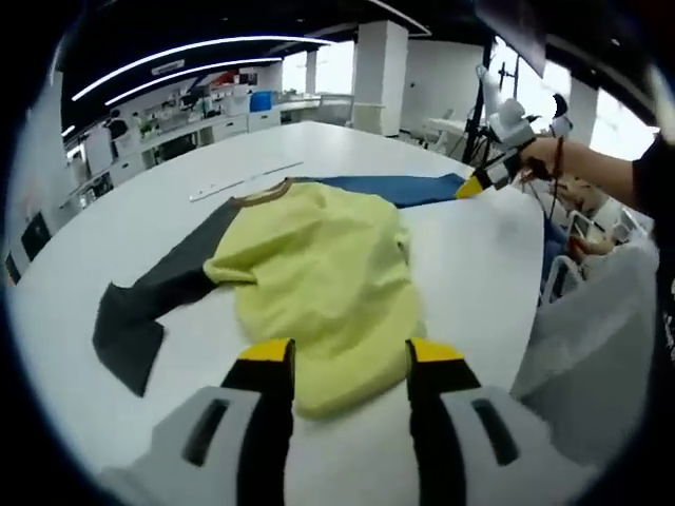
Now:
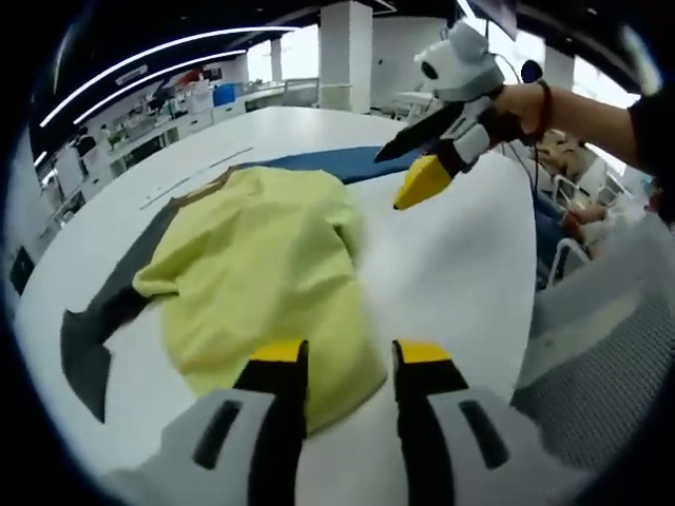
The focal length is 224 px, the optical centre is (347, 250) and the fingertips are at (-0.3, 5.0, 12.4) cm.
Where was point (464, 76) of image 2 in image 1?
[505, 133]
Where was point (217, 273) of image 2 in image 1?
[299, 269]
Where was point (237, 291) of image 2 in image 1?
[323, 283]
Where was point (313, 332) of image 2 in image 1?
[380, 321]
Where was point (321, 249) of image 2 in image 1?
[390, 257]
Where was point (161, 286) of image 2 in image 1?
[235, 274]
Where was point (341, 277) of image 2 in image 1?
[401, 281]
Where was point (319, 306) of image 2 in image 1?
[385, 300]
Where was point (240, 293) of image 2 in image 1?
[327, 285]
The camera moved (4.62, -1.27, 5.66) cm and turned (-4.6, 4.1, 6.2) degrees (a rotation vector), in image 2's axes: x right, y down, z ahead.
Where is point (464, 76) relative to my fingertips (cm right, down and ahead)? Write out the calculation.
Same point in image 1: (505, 133)
Lens distortion: too large to triangulate
Depth: about 13.0 cm
Right of the camera: about 10.3 cm
Down from the camera: about -15.3 cm
Offset = (right, down, depth) - fingertips = (10.3, -15.3, 13.0) - (-0.3, 5.0, 12.4) = (10.6, -20.3, 0.6) cm
Between the fingers? no
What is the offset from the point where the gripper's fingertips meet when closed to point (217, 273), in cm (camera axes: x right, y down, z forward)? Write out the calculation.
Same point in image 1: (299, 269)
Lens distortion: too large to triangulate
Depth: about 16.7 cm
Right of the camera: about -11.1 cm
Down from the camera: about 2.0 cm
Offset = (right, down, depth) - fingertips = (-11.1, 2.0, 16.7) - (-0.3, 5.0, 12.4) = (-10.8, -3.0, 4.3) cm
Between the fingers? no
